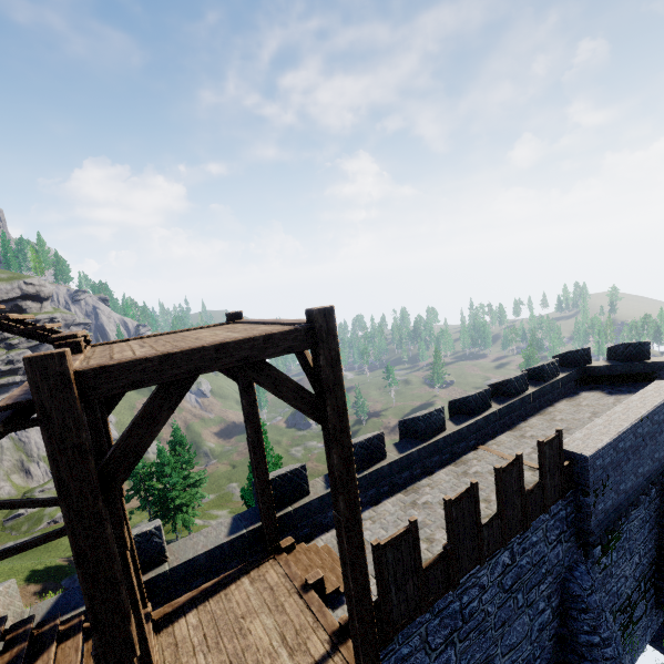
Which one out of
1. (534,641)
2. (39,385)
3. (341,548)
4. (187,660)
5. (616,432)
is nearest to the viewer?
(39,385)

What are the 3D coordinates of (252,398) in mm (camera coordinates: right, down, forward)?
(-1870, 1574, 8249)

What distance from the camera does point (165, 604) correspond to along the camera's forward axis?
26.7 ft

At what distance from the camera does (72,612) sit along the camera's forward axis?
7.26 metres

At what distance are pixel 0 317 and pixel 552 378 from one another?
20.4 metres

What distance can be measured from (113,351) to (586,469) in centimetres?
1283

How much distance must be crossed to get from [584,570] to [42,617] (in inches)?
577

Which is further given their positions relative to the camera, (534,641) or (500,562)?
(534,641)

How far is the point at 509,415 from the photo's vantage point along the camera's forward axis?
1540 centimetres

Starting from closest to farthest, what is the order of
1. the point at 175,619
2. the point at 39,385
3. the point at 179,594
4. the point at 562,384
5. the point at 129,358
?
the point at 39,385
the point at 129,358
the point at 175,619
the point at 179,594
the point at 562,384

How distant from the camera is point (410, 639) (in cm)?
752

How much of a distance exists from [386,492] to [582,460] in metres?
6.05

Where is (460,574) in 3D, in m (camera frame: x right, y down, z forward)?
(3.01, 5.72, 8.26)

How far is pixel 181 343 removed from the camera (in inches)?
198

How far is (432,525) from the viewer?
391 inches

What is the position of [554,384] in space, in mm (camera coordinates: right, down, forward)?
(10952, 2606, 17505)

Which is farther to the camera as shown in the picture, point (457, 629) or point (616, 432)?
point (616, 432)

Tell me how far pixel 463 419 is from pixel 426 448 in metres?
2.68

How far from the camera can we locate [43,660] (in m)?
5.50

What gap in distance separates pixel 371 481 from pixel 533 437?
7.49 m

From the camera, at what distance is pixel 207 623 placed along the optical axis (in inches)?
277

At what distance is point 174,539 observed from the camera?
44250 millimetres

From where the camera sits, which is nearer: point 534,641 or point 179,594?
point 179,594
